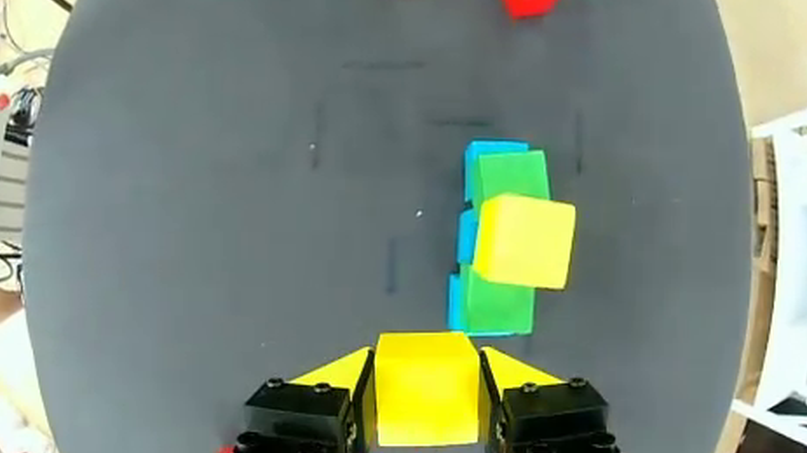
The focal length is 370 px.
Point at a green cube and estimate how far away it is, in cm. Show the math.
Pixel: (501, 171)
Edges: (472, 180), (547, 172)
Apparent span = sqrt((547 - 472)^2 + (180 - 172)^2) = 75 px
True span ≈ 3.4 cm
Distance from the camera = focal length * true span / apparent span = 370 * 3.4 / 75 = 16.8 cm
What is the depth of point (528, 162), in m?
0.16
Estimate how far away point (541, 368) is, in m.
0.21
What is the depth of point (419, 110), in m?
0.21
